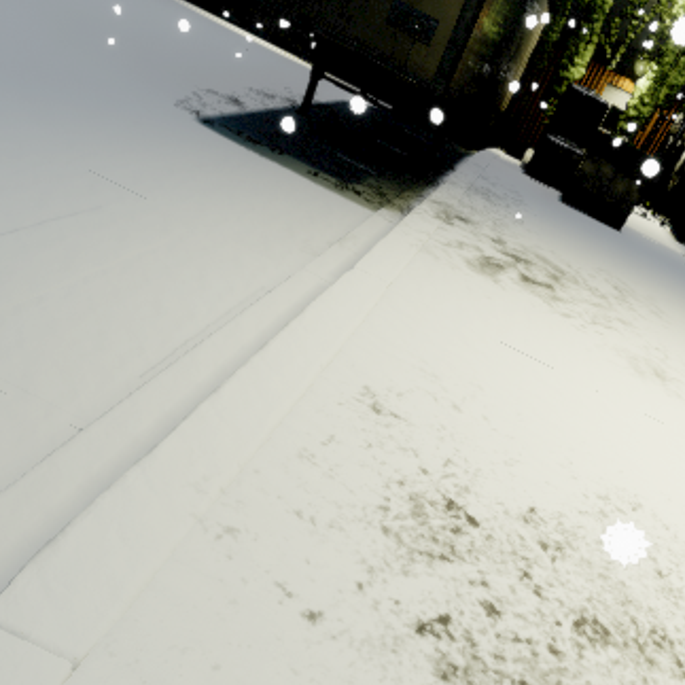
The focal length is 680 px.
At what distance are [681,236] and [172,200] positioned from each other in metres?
14.9

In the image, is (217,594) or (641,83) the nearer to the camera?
(217,594)

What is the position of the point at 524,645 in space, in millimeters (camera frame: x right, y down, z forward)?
(771, 1280, 2638)

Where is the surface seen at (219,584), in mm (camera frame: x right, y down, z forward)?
(-446, 886, 2386)

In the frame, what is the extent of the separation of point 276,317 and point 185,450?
213 centimetres

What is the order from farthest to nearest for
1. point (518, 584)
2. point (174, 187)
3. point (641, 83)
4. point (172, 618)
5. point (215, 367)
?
point (641, 83) → point (174, 187) → point (215, 367) → point (518, 584) → point (172, 618)

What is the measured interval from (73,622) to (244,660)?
1.80 feet

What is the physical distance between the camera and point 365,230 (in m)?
7.62

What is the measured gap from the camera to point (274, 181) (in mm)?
8180

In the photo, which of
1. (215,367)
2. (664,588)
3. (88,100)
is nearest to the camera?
(664,588)

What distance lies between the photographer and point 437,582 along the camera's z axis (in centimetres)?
281

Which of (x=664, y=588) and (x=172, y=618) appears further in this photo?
(x=664, y=588)

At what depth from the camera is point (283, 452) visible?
323 cm

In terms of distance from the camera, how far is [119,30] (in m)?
11.9

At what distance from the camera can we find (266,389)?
3610 millimetres

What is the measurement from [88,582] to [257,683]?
65 cm

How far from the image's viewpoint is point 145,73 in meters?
10.1

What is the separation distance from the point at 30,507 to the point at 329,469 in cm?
130

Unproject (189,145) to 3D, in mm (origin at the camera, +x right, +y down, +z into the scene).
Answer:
(-1627, -2047, 8078)

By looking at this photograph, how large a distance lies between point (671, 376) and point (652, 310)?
2.43 m

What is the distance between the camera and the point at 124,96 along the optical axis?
8.72m

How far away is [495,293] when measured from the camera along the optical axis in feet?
22.4

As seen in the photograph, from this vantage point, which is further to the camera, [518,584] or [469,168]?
[469,168]
